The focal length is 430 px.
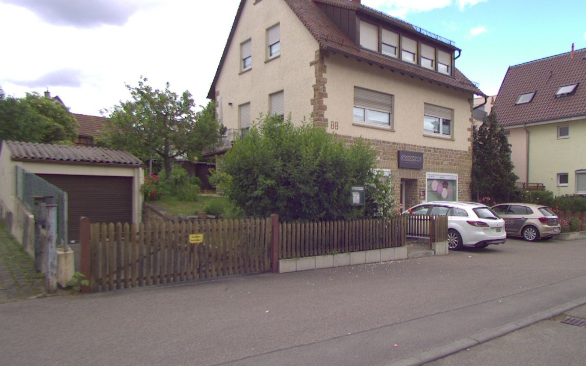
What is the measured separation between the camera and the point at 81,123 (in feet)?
153

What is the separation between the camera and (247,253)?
9.38m

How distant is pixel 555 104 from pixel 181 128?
79.7 ft

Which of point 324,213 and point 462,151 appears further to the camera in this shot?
point 462,151

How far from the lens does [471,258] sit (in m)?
10.7

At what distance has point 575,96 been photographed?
87.9ft

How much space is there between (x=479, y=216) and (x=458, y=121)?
31.0ft

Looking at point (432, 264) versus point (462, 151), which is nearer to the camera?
point (432, 264)

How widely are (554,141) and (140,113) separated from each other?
25.4 m

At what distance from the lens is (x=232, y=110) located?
21.1 meters

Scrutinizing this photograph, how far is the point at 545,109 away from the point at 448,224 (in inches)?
843

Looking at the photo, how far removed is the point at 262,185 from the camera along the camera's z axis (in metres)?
8.49

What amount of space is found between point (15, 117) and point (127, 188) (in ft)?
41.2

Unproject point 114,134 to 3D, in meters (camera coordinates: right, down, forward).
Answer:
(-6.47, -1.69, 16.17)

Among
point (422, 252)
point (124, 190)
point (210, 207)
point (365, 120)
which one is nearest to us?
point (422, 252)

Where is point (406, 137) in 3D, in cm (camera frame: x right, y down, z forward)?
(497, -193, 1835)

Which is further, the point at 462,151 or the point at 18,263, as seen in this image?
the point at 462,151

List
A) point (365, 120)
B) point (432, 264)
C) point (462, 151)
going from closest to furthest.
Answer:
point (432, 264) < point (365, 120) < point (462, 151)

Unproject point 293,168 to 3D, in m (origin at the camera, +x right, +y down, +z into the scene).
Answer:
(0.02, -0.28, 8.76)

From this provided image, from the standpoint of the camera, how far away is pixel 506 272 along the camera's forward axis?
28.9 feet

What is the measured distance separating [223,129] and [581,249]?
46.7 feet

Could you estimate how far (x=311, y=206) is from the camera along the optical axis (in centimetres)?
896

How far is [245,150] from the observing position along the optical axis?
9274 millimetres
